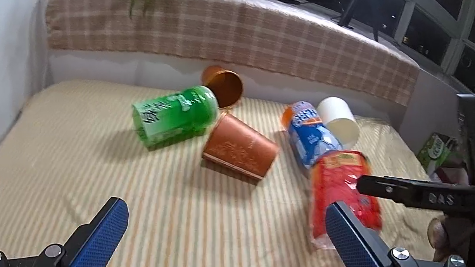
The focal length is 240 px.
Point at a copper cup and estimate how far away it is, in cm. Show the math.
Position in the image: (223, 86)
Edge pixels: (210, 66), (236, 102)
Size in the image = √((236 - 210)² + (102 - 66)²) = 44 px
True size ≈ 8.7 cm
Depth = focal length × true size / size in the image = 240 × 8.7 / 44 = 47.5 cm
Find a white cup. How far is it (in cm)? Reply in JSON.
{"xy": [337, 121], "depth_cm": 36.7}
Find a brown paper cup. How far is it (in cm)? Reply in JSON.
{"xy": [243, 152], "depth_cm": 28.3}
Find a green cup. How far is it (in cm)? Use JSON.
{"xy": [173, 117], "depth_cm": 31.3}
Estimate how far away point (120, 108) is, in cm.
37.8
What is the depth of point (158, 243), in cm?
21.6
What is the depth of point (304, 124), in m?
0.351
